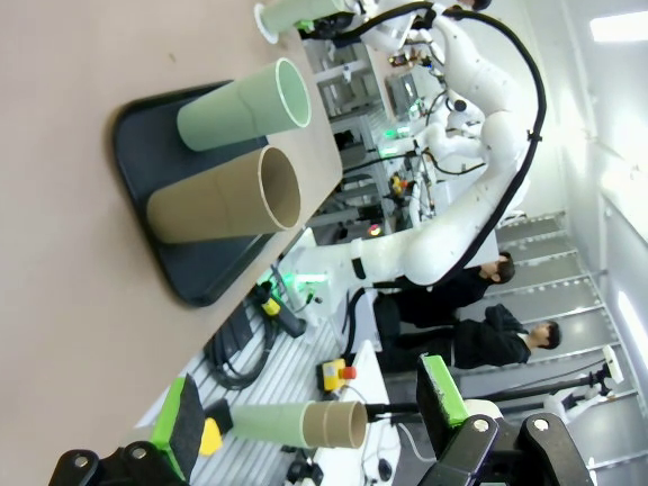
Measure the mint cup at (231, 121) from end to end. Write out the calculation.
True span ≈ 16.5 cm
Endpoints: (185, 144), (305, 86)
Span in the image = sqrt((305 - 185)^2 + (144 - 86)^2) = 133 px
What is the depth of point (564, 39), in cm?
304.9
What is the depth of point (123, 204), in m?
0.397
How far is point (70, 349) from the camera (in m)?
0.315
